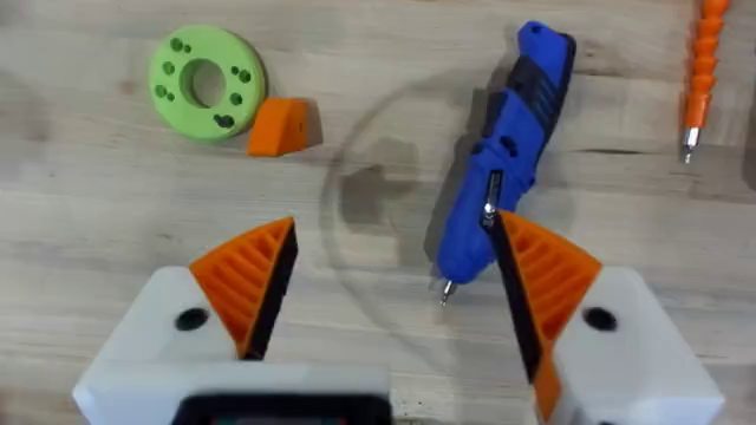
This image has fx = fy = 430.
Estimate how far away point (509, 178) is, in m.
0.323
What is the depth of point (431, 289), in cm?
38.7
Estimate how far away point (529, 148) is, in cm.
32.1
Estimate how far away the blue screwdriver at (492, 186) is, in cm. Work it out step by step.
Physical size ≈ 20.3 cm
Opposite edges: (456, 283), (553, 30)
Size in the image = sqrt((553 - 456)^2 + (283 - 30)^2) = 271 px
Depth = focal length * physical size / size in the image = 430 * 20.3 / 271 = 32.2 cm
